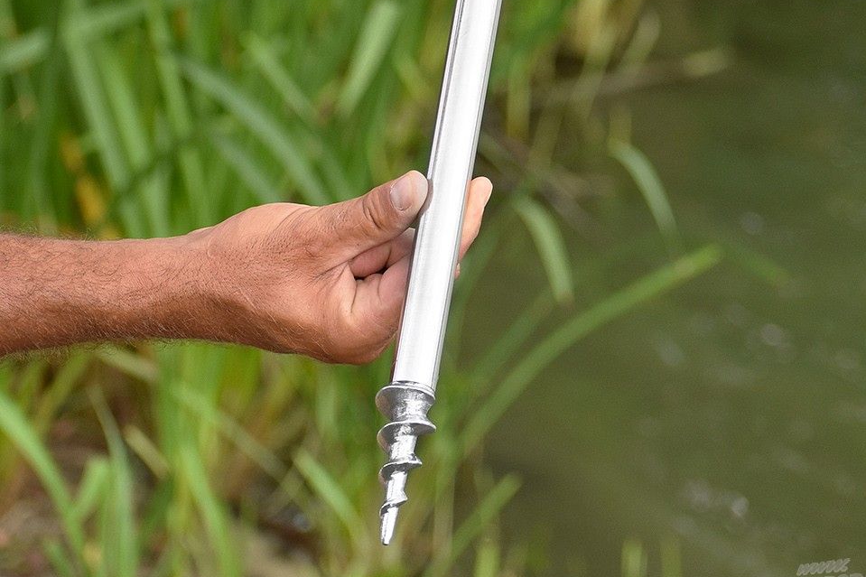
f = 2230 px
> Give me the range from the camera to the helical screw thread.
Estimated at 130 cm.
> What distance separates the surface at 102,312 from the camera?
Its depth is about 154 cm.
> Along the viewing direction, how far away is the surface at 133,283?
Somewhere near 153 cm.
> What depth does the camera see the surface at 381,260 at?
Roughly 146 cm from the viewpoint.
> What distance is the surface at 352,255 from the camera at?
Around 144 cm.
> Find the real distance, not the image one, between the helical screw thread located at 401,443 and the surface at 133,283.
Straight line: 30 cm.
